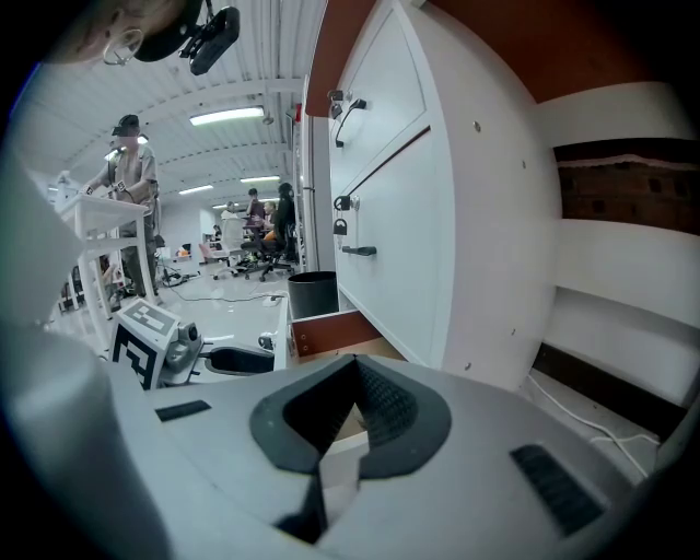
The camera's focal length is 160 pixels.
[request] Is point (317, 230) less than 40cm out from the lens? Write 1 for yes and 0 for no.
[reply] 0
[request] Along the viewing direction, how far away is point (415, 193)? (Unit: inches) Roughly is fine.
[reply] 4in
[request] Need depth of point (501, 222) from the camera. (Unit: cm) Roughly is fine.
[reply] 9cm
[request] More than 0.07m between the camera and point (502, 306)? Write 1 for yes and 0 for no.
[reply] 1
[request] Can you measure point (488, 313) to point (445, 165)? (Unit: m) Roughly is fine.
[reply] 0.11m
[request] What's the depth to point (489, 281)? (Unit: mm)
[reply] 95mm
